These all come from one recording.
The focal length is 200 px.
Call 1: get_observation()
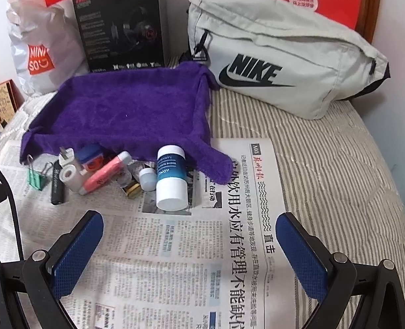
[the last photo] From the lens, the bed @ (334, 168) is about 10.9 inches away.
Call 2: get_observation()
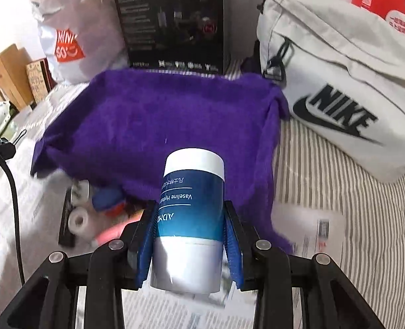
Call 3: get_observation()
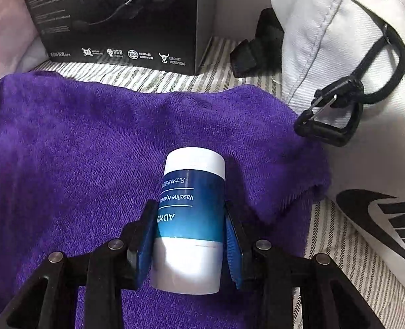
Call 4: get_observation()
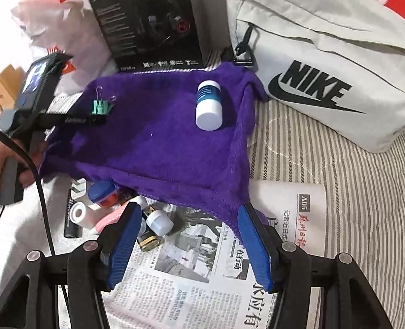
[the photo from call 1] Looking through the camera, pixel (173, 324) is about 6.1 inches away.
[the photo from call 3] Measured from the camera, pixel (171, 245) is 3.4 inches away.
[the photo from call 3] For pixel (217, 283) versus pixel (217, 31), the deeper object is pixel (217, 31).
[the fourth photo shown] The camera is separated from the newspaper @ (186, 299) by 6.8 inches.
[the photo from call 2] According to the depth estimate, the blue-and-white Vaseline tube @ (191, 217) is 3.6 inches from the camera.
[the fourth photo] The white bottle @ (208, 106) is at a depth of 10.2 inches.
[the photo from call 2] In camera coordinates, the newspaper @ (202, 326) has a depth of 5.8 inches.
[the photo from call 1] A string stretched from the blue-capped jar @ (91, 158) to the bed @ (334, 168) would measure 14.4 inches.
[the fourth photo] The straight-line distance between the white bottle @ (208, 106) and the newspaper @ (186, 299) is 9.2 inches.
